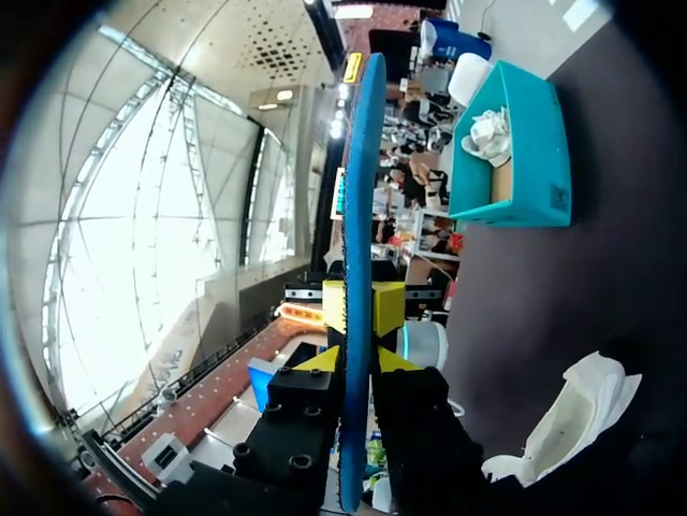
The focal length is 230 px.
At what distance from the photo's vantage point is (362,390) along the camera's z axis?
0.079 meters

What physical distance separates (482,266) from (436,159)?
4.650 metres

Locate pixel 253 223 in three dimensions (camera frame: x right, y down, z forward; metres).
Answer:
(-2.675, -1.055, 5.278)

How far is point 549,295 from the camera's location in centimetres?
30.2

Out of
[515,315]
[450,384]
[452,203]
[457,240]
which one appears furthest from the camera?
[457,240]

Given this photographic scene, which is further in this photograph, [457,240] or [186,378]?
[186,378]

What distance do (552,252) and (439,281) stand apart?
226.8cm

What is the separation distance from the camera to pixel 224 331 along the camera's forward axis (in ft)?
14.567

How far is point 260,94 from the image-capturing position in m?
4.096

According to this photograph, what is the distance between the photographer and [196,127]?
3049mm

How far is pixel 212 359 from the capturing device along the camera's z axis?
3898mm

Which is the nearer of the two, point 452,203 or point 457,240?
point 452,203

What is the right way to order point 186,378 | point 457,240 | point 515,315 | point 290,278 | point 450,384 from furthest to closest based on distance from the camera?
point 290,278, point 186,378, point 457,240, point 450,384, point 515,315

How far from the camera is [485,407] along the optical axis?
410mm

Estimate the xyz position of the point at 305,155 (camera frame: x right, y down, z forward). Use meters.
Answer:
(-1.493, -3.049, 5.697)

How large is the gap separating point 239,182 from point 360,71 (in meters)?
3.993

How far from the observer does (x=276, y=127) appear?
488.5 cm

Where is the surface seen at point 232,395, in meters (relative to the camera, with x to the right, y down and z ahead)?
(-1.853, 1.913, 2.536)

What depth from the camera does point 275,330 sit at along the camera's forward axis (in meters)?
4.683

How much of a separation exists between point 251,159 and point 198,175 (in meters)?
1.652

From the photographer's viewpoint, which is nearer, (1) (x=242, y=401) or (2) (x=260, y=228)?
(1) (x=242, y=401)

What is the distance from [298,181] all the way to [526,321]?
6467 mm

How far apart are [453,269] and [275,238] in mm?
4971
